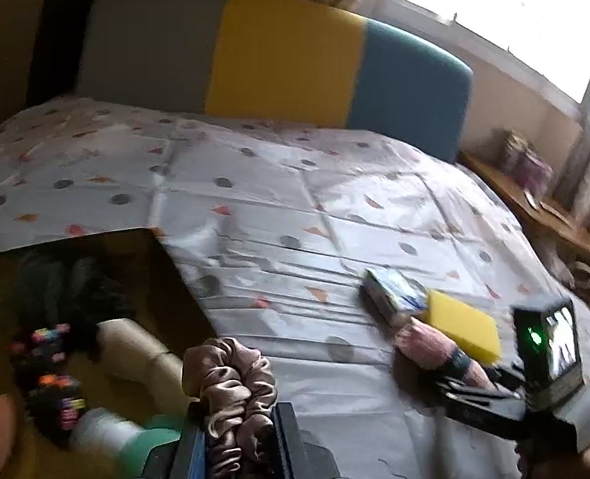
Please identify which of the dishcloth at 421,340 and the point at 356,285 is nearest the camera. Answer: the dishcloth at 421,340
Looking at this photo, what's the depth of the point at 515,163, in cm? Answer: 139.1 centimeters
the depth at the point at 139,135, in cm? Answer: 64.7 centimeters
